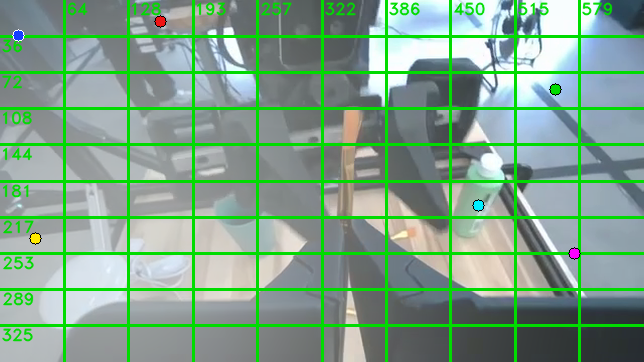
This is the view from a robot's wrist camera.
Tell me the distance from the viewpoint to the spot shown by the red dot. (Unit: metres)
1.43

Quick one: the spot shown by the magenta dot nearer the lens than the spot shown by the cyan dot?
no

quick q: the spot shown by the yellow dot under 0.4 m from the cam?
no

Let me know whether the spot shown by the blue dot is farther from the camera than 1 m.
yes

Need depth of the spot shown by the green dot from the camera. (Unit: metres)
2.23

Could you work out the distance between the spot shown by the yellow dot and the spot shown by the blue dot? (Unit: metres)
2.81

